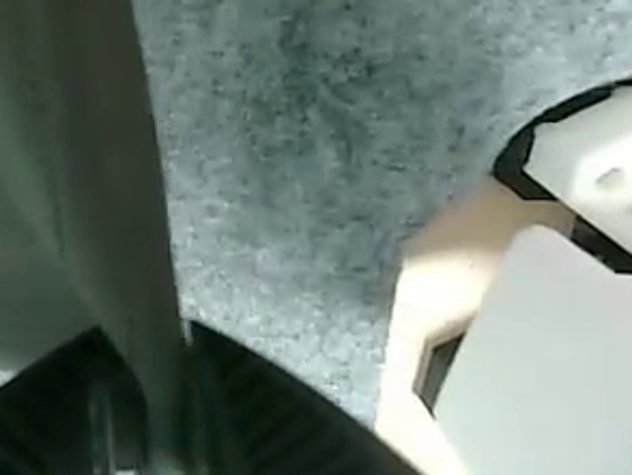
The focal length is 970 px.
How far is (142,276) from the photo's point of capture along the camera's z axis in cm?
12.9

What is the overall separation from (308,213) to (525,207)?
1.95 inches

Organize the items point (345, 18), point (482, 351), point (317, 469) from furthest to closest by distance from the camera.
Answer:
point (482, 351) > point (345, 18) > point (317, 469)

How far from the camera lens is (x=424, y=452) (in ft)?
0.73

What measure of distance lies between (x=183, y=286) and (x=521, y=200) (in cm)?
7.0

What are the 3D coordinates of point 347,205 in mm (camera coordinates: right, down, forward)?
(6, -6, 175)

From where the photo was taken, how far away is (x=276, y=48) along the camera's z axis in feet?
0.52

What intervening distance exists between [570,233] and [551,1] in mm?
57

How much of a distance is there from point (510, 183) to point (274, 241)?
4.9 centimetres

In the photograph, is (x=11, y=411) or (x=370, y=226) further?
(x=370, y=226)

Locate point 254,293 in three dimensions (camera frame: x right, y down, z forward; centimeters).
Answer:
(-1.1, 1.0, 18.0)

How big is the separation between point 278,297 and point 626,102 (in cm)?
7.1

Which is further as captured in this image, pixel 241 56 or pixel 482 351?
pixel 482 351

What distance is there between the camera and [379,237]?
180 millimetres

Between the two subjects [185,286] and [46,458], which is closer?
[46,458]

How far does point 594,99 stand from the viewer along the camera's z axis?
181 millimetres

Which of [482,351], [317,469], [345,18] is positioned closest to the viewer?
[317,469]

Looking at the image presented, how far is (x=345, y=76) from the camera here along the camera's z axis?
16.3 centimetres

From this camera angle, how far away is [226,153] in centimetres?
16.6

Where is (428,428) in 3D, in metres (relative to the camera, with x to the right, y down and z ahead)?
(0.024, 0.041, 0.219)

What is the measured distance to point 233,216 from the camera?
172mm

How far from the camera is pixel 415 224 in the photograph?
180 mm
